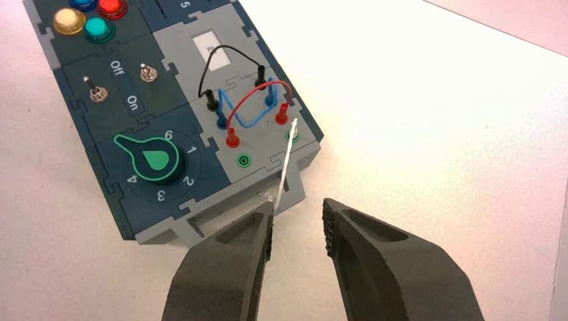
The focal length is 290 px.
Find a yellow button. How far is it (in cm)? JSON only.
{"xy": [69, 18], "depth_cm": 30.9}
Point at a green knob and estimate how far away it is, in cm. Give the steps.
Position in the image: (157, 157)
Endpoints: (147, 180), (149, 138)
Apparent size = sqrt((149 - 147)^2 + (180 - 138)^2) = 42 px
Actual size: about 4.0 cm
Distance from the camera = focal length * actual size / apparent size = 290 * 4.0 / 42 = 27.6 cm
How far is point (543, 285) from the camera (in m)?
0.359
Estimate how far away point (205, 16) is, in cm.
33.3
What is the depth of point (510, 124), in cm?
41.9
